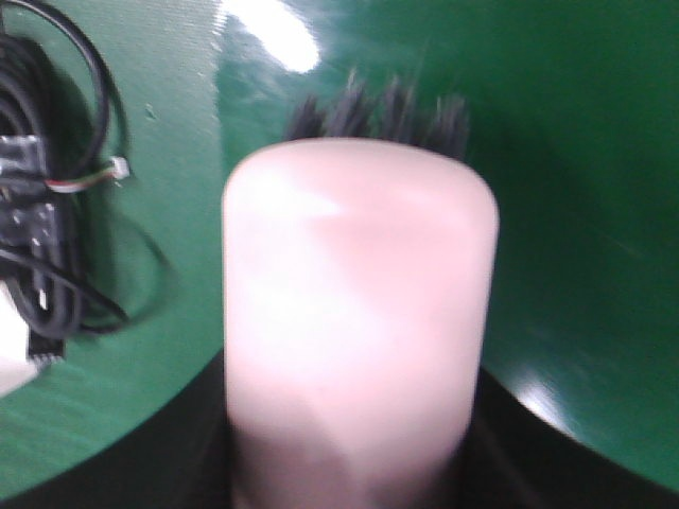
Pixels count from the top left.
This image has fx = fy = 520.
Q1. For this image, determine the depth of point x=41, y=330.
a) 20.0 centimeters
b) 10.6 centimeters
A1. a

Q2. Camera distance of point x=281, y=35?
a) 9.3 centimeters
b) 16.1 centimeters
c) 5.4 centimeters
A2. b

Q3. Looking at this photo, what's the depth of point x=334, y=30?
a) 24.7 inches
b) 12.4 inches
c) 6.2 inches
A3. c

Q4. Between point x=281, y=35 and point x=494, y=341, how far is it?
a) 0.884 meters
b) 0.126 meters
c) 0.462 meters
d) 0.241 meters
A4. b

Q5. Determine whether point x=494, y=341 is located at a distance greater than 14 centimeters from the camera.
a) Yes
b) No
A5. a

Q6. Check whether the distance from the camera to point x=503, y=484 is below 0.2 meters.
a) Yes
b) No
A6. a

